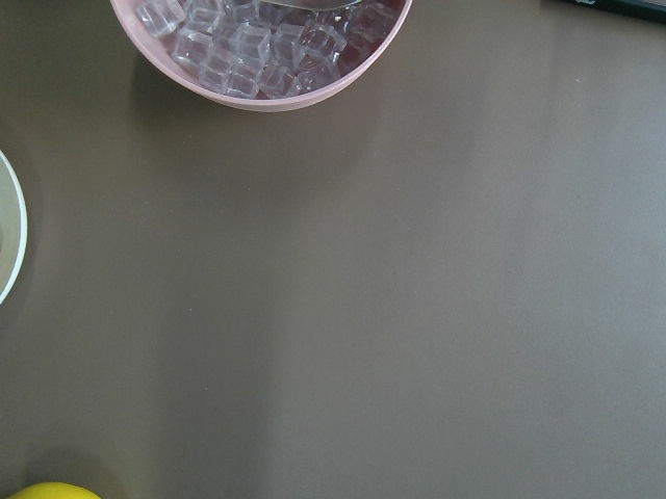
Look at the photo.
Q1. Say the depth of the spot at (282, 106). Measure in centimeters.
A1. Somewhere near 30.7 centimeters.

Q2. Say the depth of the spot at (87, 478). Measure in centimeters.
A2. Somewhere near 37.9 centimeters.

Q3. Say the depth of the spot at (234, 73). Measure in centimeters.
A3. Somewhere near 34.5 centimeters.

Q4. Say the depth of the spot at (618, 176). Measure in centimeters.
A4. Somewhere near 39.9 centimeters.

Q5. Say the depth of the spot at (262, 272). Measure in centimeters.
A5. Somewhere near 38.9 centimeters.

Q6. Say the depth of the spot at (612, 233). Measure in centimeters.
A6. Somewhere near 39.7 centimeters.

